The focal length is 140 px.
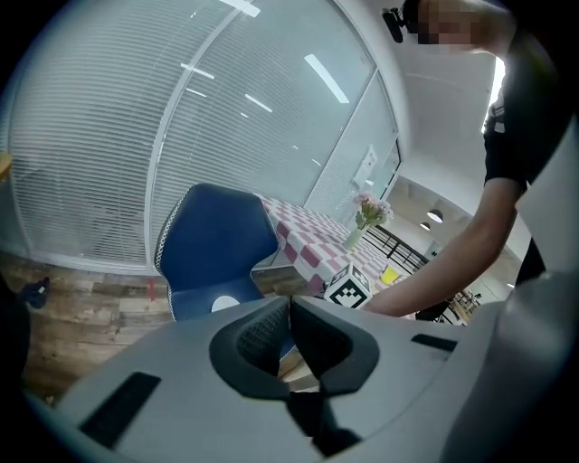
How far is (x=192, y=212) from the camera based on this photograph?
349 millimetres

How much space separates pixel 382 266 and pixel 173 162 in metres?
1.35

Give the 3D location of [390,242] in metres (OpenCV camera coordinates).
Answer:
(2.489, 0.359, 2.942)

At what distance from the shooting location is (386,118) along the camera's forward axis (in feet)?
4.08

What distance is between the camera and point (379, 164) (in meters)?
1.68

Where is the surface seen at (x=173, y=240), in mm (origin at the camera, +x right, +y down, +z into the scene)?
(-322, 35, 307)

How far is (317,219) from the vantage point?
110.0 centimetres

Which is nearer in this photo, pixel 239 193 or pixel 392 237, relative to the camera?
pixel 239 193

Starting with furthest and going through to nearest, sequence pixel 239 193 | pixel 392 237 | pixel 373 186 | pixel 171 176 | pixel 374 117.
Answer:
pixel 392 237
pixel 373 186
pixel 374 117
pixel 171 176
pixel 239 193

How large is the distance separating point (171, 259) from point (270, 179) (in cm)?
78.2

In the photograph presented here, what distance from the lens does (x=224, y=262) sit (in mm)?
512

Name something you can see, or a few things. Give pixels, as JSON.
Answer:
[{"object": "plate", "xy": [225, 306]}]

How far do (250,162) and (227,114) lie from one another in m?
0.30

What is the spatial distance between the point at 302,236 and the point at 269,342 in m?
0.51

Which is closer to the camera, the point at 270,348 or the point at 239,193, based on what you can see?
the point at 270,348

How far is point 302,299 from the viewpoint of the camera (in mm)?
96

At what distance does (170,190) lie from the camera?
23.22 inches

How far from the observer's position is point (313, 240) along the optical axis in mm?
583
